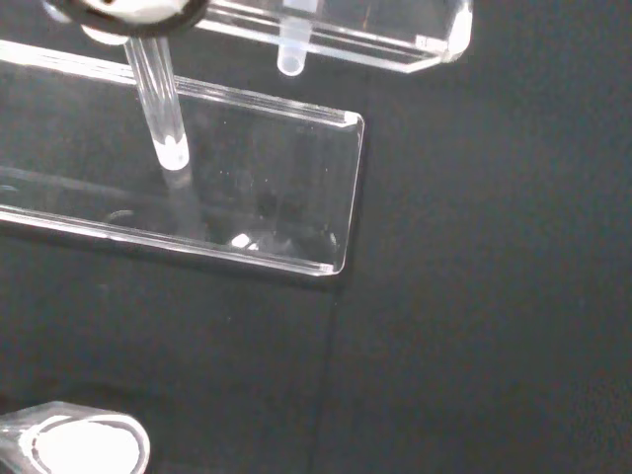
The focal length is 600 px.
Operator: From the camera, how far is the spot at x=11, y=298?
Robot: About 29.6 cm
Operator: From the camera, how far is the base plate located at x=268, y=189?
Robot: About 32.9 cm
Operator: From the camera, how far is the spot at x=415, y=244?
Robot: About 33.3 cm
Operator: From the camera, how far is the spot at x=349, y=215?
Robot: About 33.1 cm
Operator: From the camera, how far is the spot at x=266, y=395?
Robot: About 29.8 cm
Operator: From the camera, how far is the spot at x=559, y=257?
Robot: About 34.2 cm
